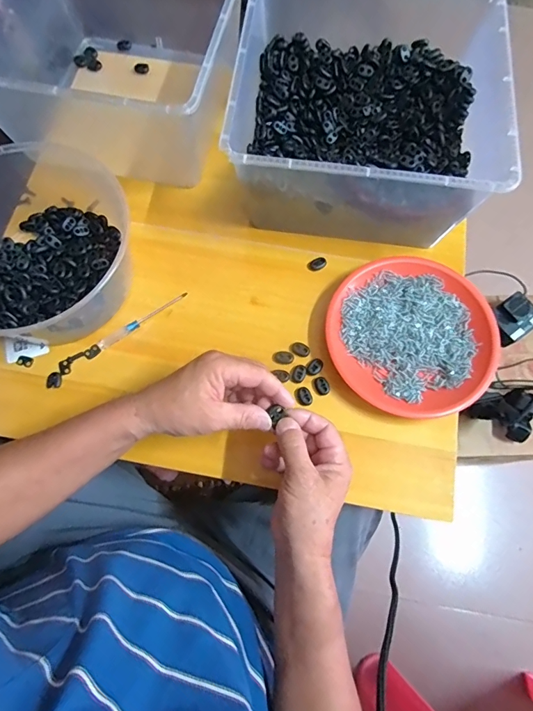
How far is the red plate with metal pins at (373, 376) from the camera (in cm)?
48.4
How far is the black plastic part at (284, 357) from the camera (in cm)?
48.2
